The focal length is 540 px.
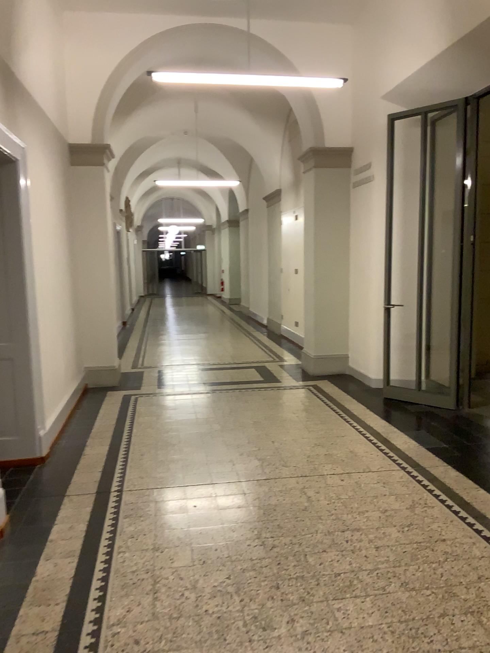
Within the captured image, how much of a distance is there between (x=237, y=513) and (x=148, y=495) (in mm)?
666

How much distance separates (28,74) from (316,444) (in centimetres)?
386

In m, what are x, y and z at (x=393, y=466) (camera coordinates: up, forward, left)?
(-1.11, 4.04, -1.12)

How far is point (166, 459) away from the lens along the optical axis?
4.29m

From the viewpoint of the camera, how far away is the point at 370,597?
99.3 inches

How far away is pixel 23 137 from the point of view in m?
4.02

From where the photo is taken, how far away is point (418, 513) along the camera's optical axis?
331 centimetres

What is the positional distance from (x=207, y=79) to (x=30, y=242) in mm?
1866

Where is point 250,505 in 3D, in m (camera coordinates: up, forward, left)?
(-1.19, 3.47, -0.04)

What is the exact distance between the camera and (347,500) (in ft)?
11.5

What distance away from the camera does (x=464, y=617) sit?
2.37 m

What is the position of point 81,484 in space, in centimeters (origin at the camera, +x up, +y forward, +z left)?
(-116, 378, 114)

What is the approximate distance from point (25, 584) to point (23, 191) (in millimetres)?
2729

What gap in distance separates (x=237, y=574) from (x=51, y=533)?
115 cm

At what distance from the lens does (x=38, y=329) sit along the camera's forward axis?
488cm

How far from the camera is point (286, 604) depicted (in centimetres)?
248

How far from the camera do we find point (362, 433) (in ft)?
15.8
